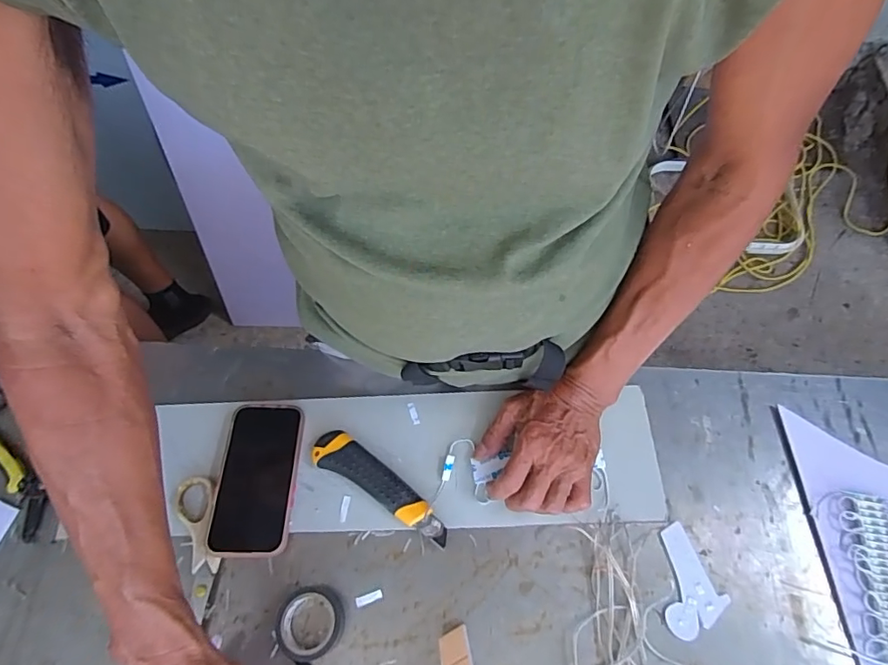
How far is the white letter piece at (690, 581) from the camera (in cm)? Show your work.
Edges: (660, 532), (718, 619)
True size across the line of sight ≈ 9.6 cm
Apparent size = √((718 − 660)² + (619 − 532)²) = 105 px
Focal length ≈ 500 px
Distance from the camera = focal length × true size / apparent size = 500 × 9.6 / 105 = 45.7 cm
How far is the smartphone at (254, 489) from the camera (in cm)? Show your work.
Edges: (265, 406), (244, 555)
True size across the line of sight ≈ 15.3 cm
Apparent size = √((265 − 244)² + (555 − 406)²) = 150 px
Distance from the camera = focal length × true size / apparent size = 500 × 15.3 / 150 = 51.0 cm
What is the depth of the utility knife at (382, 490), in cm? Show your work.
Edges: (315, 443), (446, 530)
True size across the line of sight ≈ 15.9 cm
Apparent size = √((446 − 315)² + (530 − 443)²) = 157 px
Distance from the camera = focal length × true size / apparent size = 500 × 15.9 / 157 = 50.6 cm
